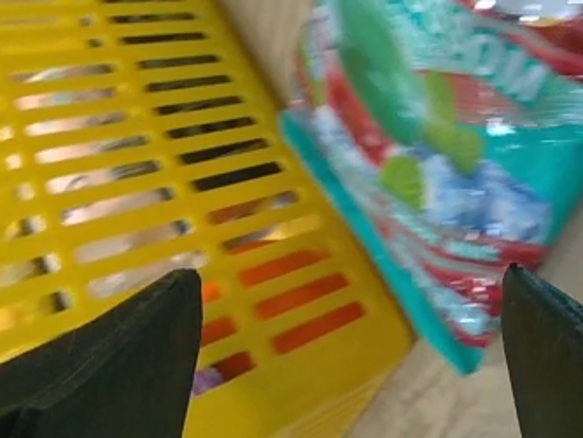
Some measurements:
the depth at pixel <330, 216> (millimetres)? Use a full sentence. Seen from the camera, pixel <330, 216> lies at a depth of 283 millimeters.
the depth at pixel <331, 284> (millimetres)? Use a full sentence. Seen from the camera, pixel <331, 284> lies at a depth of 264 millimeters.
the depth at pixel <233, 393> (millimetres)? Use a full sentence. Seen from the camera, pixel <233, 393> lies at a depth of 229 millimeters.
